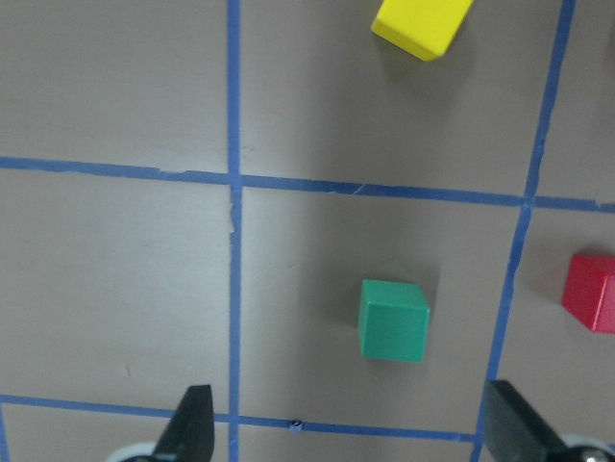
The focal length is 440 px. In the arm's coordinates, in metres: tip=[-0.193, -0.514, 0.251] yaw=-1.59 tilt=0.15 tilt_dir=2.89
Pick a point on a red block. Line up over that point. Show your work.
Red block: pixel (588, 298)
Going straight down, the gripper lands at: (333, 225)
Gap right in the image ~ 0.222 m
Gap up in the image ~ -0.058 m
Image right, in the arm's axes = (cos(yaw), sin(yaw)) = (cos(-1.59), sin(-1.59)) = (-0.019, -1.000)
Image up, in the arm's axes = (-sin(yaw), cos(yaw)) = (1.000, -0.019)
Move = gap right * image right + gap up * image up = 0.222 * (-0.019, -1.000) + (-0.058) * (1.000, -0.019) = (-0.062, -0.221) m
Target = tip + move = (-0.193, -0.514) + (-0.062, -0.221) = (-0.255, -0.735) m
Distance to move = sqrt((-0.062)**2 + (-0.221)**2) = 0.230 m
Lined up before the move (within 0.02 m)? 0.230 >= 0.02, so no
